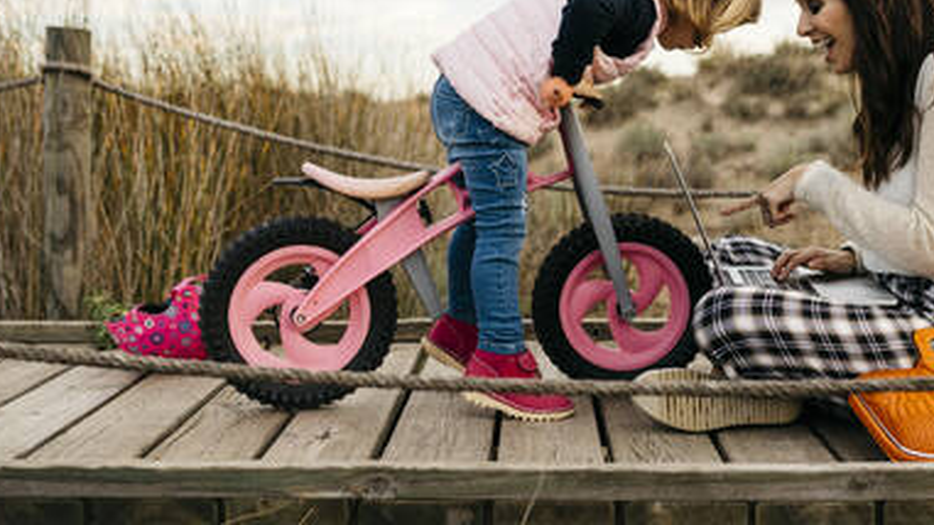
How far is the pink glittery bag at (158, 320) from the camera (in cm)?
359.8
